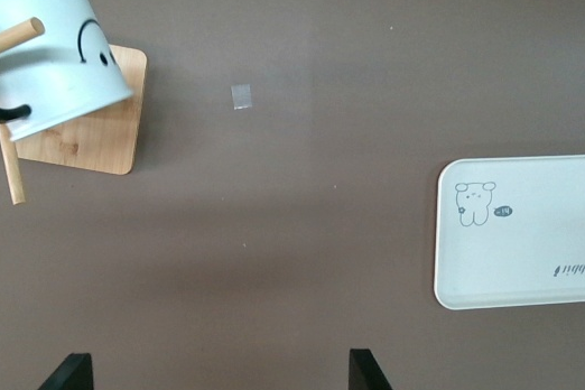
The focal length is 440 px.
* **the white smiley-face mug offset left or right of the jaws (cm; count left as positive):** 11.1
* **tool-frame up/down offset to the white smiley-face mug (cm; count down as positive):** -12.8
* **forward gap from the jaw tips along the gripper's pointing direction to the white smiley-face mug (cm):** 12.2
